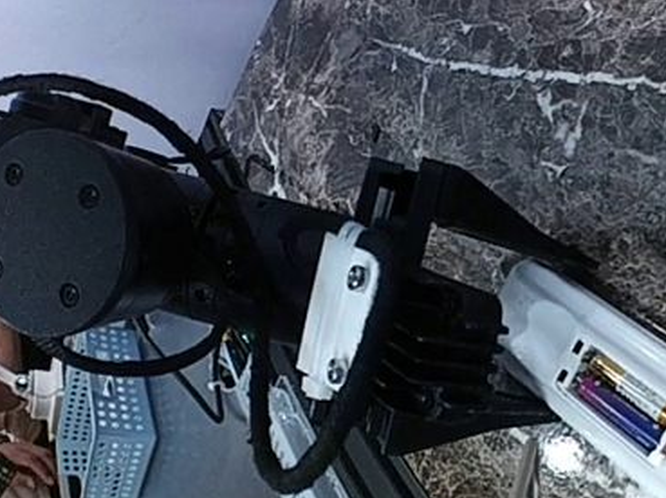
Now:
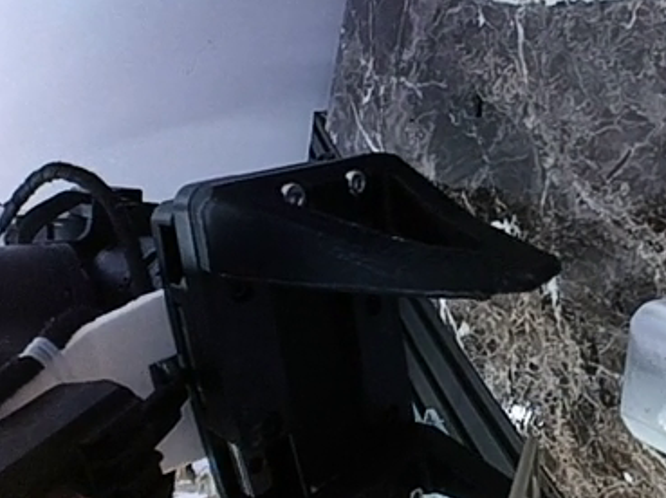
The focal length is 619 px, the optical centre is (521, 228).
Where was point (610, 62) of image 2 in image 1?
[489, 120]
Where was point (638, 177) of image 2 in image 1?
hidden
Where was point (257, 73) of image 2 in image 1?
[173, 60]
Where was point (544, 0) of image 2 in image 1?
[449, 65]
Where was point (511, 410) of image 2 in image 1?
hidden
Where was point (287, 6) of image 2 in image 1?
[216, 7]
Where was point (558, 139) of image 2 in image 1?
hidden
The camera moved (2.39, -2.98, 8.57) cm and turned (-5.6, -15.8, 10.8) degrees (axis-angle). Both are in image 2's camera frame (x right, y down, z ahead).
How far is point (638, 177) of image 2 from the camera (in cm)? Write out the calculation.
Match in image 1: hidden, so can't triangulate
Depth by eye ≈ 22.2 cm
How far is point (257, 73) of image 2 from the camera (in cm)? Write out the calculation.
Match in image 1: (173, 60)
Lens distortion: too large to triangulate
Depth by eye ≈ 60.0 cm
